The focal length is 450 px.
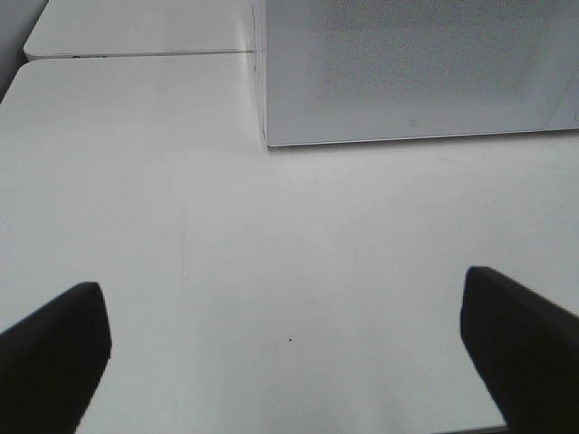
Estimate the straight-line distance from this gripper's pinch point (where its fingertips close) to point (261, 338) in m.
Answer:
0.28

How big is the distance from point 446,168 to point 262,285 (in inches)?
10.42

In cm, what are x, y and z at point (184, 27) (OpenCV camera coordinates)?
(-17.4, -28.5, 75.4)

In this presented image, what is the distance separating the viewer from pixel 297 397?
35.0cm

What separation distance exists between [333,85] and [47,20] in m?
0.56

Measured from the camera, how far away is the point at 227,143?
55.5 cm

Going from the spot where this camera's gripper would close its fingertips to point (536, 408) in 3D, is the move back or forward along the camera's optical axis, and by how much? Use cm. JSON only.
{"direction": "back", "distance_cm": 2.9}

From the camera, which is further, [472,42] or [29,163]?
[29,163]

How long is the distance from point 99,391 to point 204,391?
8.1cm

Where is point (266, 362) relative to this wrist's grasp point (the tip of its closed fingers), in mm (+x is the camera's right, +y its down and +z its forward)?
(-18, 104, 248)

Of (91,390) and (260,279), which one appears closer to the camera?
(91,390)

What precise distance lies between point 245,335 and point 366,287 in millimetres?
120

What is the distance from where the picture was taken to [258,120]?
58.7 centimetres

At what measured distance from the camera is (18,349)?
0.09 metres

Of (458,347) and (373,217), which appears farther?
(373,217)

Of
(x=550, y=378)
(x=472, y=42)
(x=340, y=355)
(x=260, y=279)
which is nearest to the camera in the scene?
(x=550, y=378)

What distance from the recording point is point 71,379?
4.00 inches

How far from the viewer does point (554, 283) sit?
424mm

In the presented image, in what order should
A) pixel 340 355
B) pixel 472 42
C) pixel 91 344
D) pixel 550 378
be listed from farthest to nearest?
pixel 472 42 → pixel 340 355 → pixel 91 344 → pixel 550 378

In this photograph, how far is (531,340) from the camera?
0.303ft

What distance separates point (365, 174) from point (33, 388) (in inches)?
18.04

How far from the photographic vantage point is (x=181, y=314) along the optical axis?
0.40 meters

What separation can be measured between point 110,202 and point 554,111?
52.6 cm

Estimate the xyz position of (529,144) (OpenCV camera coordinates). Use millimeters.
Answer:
(301, -66, 562)

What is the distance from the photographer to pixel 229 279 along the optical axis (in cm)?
42.1

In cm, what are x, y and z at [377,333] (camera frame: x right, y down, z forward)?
(7.8, 11.8, 38.8)

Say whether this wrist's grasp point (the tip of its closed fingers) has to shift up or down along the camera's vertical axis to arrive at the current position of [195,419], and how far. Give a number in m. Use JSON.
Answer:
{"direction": "down", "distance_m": 0.135}
